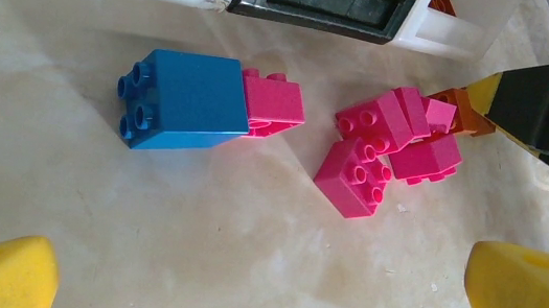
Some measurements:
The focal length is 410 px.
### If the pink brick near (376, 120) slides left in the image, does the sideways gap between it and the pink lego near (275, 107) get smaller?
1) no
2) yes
2

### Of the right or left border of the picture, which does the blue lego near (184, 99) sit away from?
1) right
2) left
1

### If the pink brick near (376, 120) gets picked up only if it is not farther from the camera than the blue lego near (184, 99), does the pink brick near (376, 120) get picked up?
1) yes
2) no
2

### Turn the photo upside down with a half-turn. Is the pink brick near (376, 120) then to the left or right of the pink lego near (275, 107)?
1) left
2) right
1

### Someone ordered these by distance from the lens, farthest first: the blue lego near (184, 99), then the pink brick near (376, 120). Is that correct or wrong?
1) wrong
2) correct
1

